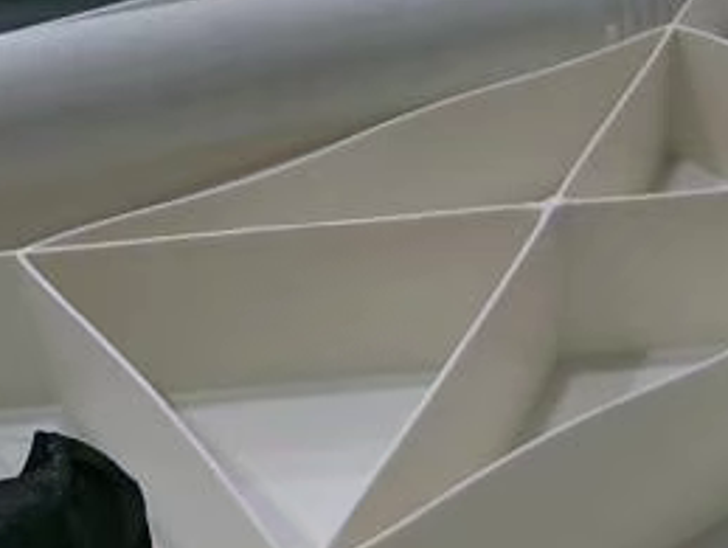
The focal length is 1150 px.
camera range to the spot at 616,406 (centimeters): 15.7
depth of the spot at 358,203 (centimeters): 24.1
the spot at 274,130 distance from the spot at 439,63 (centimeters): 4.5
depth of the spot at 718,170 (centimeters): 27.4
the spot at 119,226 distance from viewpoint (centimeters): 22.5
